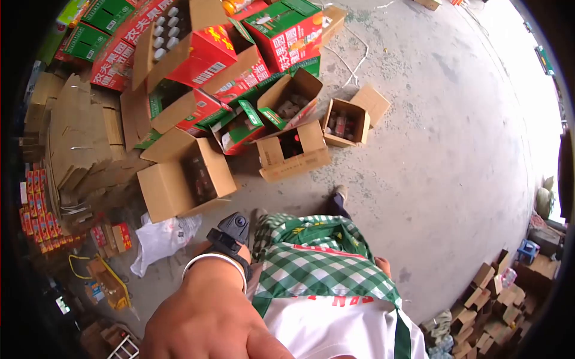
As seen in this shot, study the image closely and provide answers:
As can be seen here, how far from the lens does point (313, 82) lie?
2.882 ft

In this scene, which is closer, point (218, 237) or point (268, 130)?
point (218, 237)

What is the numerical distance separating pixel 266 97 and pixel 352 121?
545mm

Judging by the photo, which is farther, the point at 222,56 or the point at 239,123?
the point at 239,123

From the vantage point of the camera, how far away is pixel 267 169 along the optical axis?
0.903 metres

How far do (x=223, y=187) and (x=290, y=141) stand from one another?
0.456m

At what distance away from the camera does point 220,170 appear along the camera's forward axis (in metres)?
1.013

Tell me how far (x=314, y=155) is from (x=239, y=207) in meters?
0.740

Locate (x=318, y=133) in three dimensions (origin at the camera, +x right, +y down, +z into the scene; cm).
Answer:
(13.6, -21.6, 91.0)

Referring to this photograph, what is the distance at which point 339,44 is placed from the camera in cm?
113.3

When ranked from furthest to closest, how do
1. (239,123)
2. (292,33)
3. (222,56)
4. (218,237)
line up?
(239,123)
(292,33)
(222,56)
(218,237)

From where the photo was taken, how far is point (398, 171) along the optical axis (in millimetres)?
1185

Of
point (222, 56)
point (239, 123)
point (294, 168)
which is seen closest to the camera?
point (222, 56)

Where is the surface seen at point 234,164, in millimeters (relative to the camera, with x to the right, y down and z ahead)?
(-405, -84, 1271)

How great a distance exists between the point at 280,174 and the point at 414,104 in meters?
1.175

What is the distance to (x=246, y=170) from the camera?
127.6 cm

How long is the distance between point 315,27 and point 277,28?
0.187 meters

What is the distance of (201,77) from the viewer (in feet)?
1.722

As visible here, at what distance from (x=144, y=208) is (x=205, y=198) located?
0.488m

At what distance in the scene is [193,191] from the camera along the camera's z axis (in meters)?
1.249

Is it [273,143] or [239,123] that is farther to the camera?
[239,123]

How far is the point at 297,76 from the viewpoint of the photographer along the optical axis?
92.1 centimetres

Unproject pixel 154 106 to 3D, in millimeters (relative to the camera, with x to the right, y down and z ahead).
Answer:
(-624, -318, 626)
